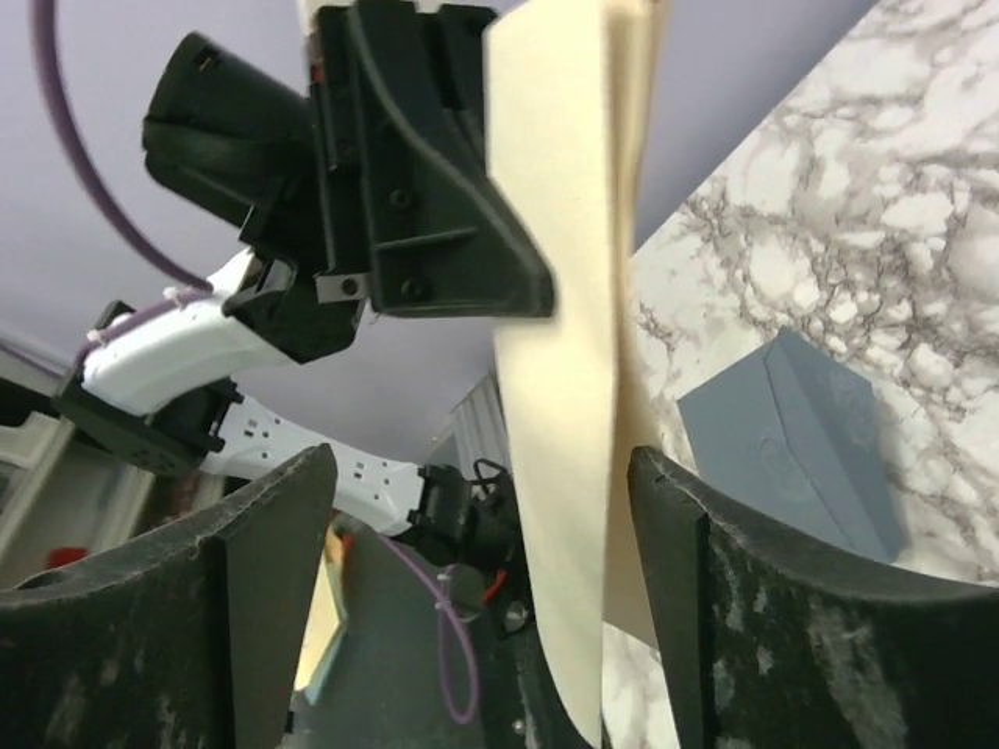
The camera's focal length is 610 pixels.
the sheet at column 567, row 116 lateral offset = right: 2.0 cm
tool tip to the sheet at column 567, row 116 along axis = 4.6 cm
